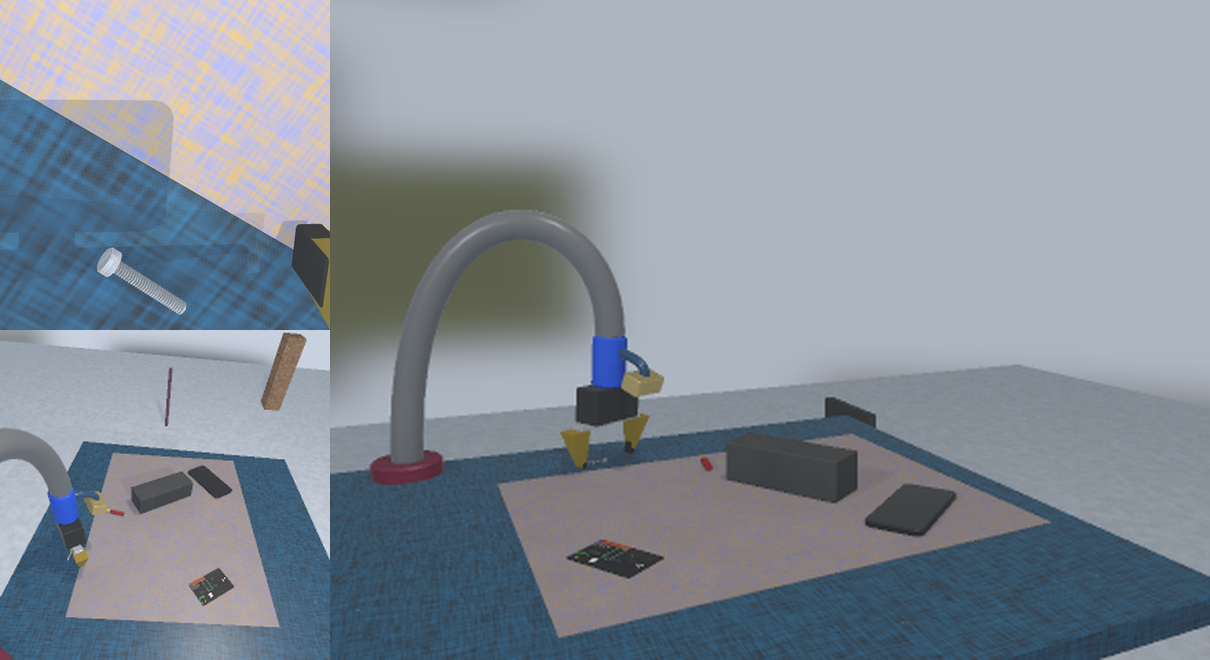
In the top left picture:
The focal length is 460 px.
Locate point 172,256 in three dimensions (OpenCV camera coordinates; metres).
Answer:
(0.002, 0.026, 0.129)

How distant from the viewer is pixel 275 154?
0.398ft

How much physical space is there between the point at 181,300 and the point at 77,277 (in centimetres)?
3.0

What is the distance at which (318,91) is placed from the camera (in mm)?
117

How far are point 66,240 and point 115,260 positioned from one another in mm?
15

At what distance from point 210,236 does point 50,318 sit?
52mm

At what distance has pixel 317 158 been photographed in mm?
123

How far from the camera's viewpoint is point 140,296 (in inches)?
5.20

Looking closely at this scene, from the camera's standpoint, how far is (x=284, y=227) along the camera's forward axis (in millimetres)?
130

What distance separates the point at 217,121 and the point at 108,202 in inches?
1.39

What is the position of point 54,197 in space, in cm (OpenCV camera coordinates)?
(-2.9, 0.8, 11.8)

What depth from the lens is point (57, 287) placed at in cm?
12.7

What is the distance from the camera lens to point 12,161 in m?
0.113

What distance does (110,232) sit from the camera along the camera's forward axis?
0.124m

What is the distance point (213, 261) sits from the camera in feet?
0.430

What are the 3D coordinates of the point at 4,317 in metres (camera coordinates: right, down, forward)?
(-0.047, 0.044, 0.128)
